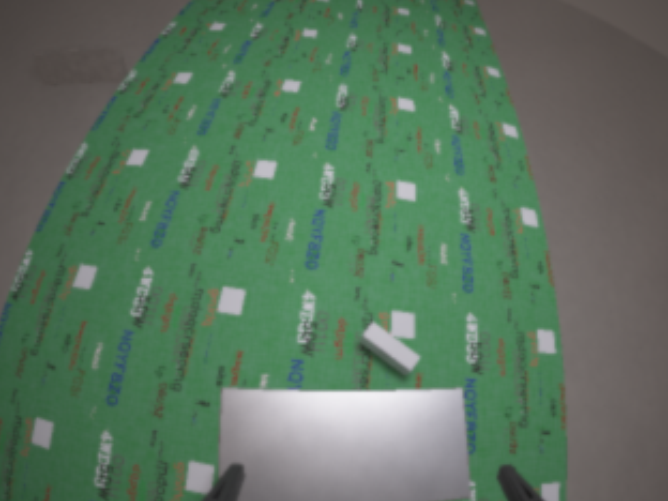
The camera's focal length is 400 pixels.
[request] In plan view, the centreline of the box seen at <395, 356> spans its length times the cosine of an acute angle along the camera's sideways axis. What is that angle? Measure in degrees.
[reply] 38°
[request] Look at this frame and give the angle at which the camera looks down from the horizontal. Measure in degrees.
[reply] 59°
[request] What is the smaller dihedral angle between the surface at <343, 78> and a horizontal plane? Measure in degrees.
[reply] 0°
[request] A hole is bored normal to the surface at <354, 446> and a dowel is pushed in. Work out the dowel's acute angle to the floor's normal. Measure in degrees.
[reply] 0°
